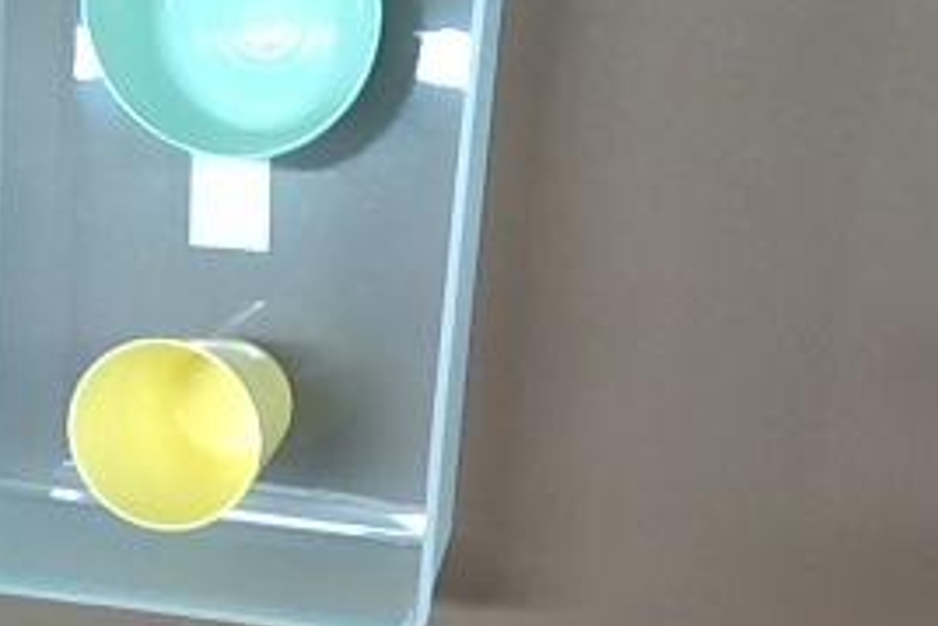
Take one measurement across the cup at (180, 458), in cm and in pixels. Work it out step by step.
True size ≈ 7.9 cm
Edge pixels: (180, 340), (180, 529)
Size in the image = 529 - 340 = 189 px
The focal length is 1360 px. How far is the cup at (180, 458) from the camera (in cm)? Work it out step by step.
Distance from the camera = focal length * true size / size in the image = 1360 * 7.9 / 189 = 56.8 cm
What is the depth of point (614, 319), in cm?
60.1
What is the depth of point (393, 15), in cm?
58.0
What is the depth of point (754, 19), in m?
0.575
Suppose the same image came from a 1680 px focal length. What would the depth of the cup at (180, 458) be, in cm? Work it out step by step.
Distance from the camera = focal length * true size / size in the image = 1680 * 7.9 / 189 = 70.2 cm
